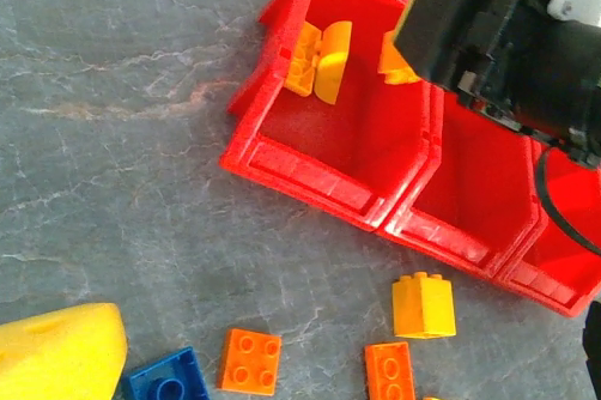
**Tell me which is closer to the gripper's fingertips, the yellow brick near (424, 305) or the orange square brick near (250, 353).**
the orange square brick

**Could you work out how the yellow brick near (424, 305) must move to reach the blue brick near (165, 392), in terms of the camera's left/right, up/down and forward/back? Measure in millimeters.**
left by 144 mm, down by 10 mm, back by 99 mm

